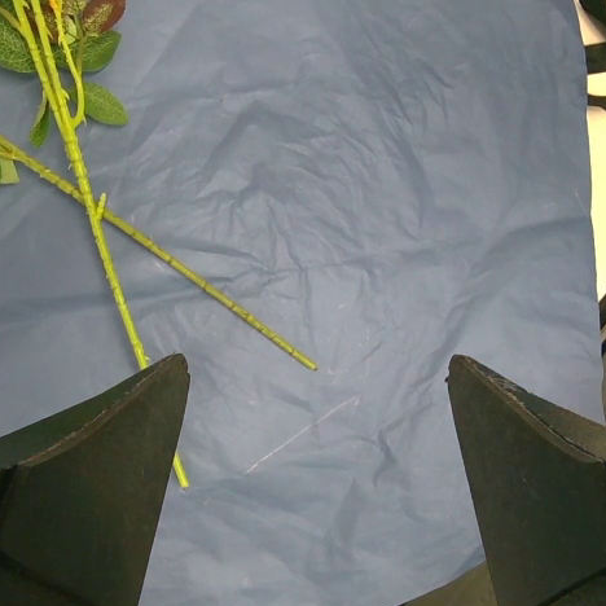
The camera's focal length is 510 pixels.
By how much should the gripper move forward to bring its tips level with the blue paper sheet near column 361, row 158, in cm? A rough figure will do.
23 centimetres
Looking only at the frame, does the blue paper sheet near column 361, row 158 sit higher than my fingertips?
Yes
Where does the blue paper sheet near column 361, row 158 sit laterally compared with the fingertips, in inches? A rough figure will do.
Right: 1 inch
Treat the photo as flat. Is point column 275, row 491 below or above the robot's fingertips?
Below
